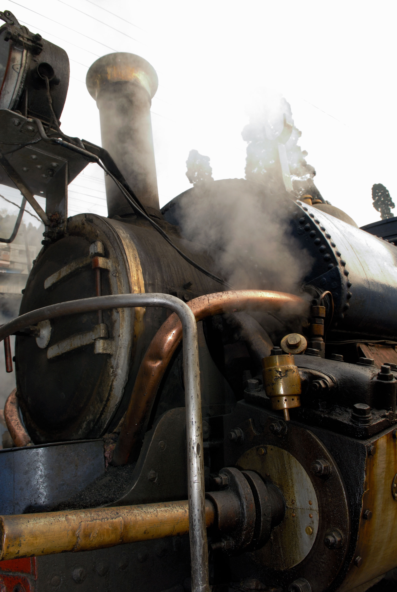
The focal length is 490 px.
Question: Compared with the locomotive chimney, is the circular metal plate at 297,506 closer to the camera?
Answer: yes

Question: Tell me: the brass fitting at 282,382 or point 238,366, which is nearer the camera?
Answer: the brass fitting at 282,382

Question: Compute the depth of point 240,282 in camera coordinates.
Answer: 6.3 ft

Question: Estimate how far from the lens point 43,457 is.
Answer: 4.1 ft

Question: Find the distance between the locomotive chimney at 126,125 and the brass fitting at 282,382.
Answer: 4.9 ft

Question: From the camera, how far is point 168,340?
Answer: 4.3 ft

